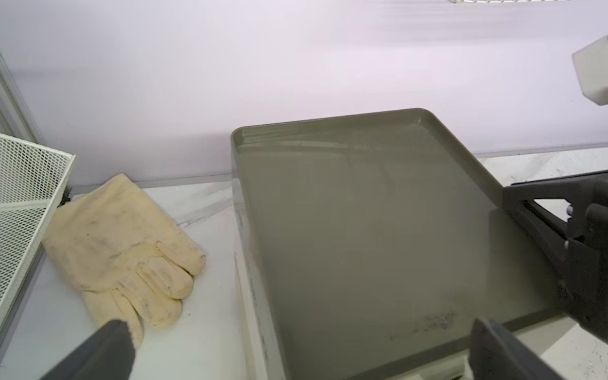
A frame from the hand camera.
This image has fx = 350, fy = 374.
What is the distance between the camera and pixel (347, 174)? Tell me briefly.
Looks like 28.2 centimetres.
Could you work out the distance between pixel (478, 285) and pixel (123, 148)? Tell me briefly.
About 51.9 centimetres.
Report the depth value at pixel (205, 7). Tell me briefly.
41.0 centimetres or so.
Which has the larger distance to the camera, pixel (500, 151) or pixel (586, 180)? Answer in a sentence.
That's pixel (500, 151).
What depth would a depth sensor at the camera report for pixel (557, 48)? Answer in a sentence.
It's about 52.9 centimetres away.
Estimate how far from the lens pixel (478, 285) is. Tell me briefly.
Somewhere near 22.2 centimetres.
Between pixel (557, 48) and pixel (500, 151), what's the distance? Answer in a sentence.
I'd say 19.4 centimetres.
